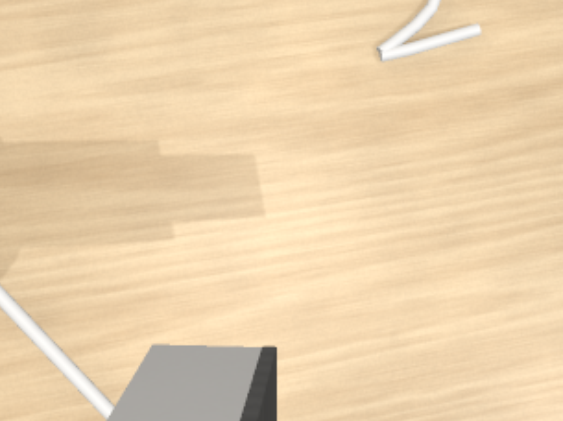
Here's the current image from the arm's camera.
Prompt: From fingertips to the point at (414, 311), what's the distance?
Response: around 10.9 cm

